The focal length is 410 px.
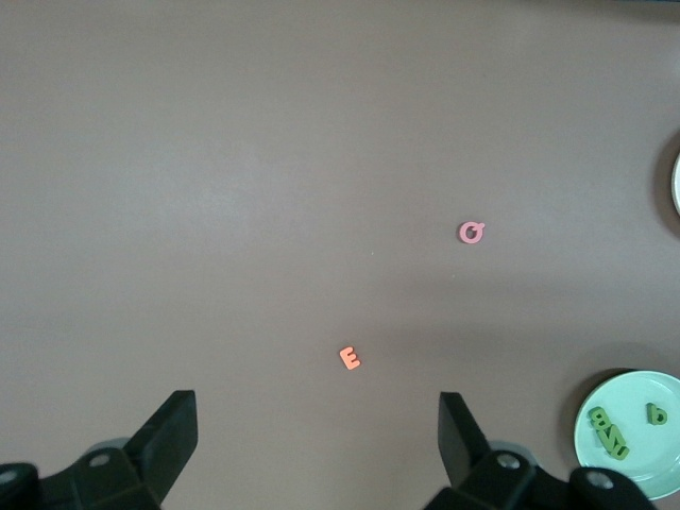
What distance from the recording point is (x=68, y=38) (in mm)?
602

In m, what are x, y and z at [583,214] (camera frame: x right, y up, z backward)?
(0.360, 0.068, -0.612)

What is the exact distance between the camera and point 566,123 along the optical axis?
60.4cm

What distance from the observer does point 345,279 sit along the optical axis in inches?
24.45

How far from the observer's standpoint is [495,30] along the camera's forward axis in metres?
0.596

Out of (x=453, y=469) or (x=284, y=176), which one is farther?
(x=284, y=176)

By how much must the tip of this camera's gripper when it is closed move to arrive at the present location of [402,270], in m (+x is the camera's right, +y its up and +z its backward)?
(0.098, 0.046, -0.455)

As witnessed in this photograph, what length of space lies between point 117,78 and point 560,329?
76.4 cm

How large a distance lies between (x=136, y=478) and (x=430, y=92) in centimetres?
61.3

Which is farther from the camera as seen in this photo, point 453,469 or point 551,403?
point 551,403

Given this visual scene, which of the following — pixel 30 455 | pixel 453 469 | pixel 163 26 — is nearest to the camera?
pixel 453 469

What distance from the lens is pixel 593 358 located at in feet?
2.050

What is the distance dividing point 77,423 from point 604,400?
2.669 ft

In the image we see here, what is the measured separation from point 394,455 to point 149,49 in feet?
2.348

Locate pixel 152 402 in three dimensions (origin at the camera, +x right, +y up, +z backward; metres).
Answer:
(-0.296, -0.221, -0.633)

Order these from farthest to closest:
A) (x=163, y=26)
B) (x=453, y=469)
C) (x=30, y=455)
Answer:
1. (x=30, y=455)
2. (x=163, y=26)
3. (x=453, y=469)

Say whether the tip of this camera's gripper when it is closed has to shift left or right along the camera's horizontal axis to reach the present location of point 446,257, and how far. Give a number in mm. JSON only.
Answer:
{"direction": "right", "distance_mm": 165}

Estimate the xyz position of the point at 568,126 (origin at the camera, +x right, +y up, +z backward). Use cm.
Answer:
(33.4, 19.6, -60.4)

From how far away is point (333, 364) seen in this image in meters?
0.629

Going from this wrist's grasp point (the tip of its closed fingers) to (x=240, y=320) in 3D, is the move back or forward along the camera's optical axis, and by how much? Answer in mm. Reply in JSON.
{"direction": "forward", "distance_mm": 462}

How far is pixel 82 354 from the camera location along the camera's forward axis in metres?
0.629

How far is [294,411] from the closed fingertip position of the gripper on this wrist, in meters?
0.505

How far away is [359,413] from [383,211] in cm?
31.1

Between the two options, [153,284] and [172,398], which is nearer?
[172,398]

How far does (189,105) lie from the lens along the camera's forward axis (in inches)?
23.86

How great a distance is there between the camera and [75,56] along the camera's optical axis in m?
0.603

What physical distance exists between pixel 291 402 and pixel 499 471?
570 mm
